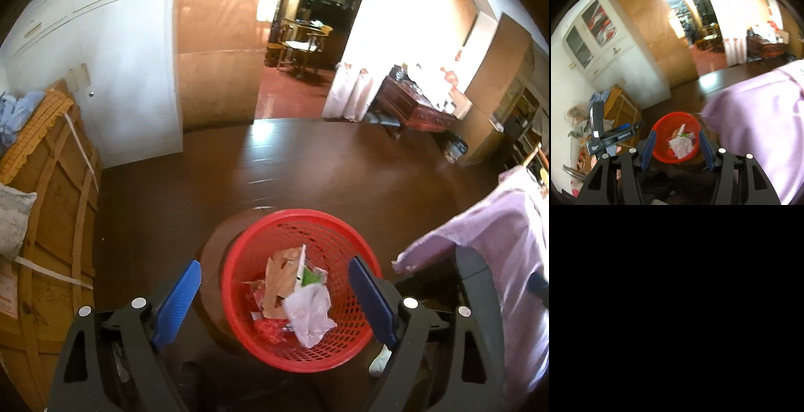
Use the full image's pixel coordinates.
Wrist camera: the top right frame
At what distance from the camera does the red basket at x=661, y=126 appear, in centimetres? About 41.7 cm
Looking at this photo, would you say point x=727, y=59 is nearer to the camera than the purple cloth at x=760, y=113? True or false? False
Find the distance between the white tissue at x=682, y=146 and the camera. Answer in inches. About 13.9 in
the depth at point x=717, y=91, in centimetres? About 117.0 cm
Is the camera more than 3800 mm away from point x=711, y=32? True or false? False
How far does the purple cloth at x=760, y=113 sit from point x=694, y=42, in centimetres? About 361.6 cm
